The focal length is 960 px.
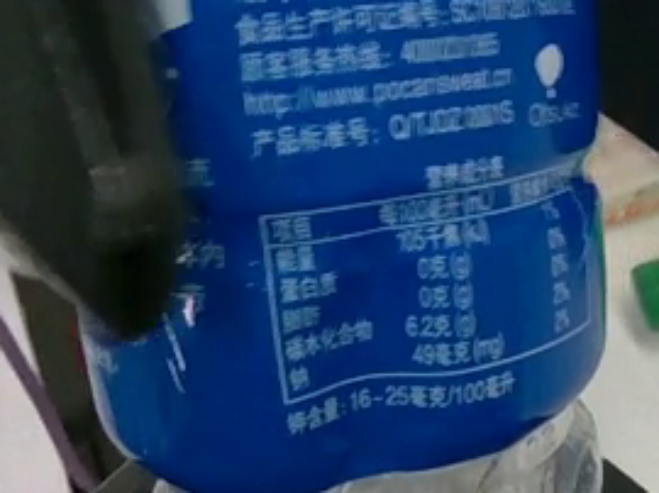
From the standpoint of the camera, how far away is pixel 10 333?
57.9 cm

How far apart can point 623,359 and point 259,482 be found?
1.165 ft

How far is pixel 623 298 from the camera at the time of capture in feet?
1.417

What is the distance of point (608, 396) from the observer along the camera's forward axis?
0.408 m

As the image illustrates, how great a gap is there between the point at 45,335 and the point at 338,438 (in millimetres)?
502

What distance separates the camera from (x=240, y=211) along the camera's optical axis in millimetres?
83

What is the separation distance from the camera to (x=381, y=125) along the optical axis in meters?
0.087

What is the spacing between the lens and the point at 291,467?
89 mm

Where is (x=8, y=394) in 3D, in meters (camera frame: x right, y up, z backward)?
(-0.183, -0.085, -0.554)

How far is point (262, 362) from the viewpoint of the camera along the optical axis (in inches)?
3.44

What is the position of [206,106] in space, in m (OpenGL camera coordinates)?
(-0.010, 0.011, -0.081)

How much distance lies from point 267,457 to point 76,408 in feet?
1.501

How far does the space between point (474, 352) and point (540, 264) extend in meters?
0.011

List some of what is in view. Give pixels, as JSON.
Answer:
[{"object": "blue label", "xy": [347, 84]}]

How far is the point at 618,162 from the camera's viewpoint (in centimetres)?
42.0
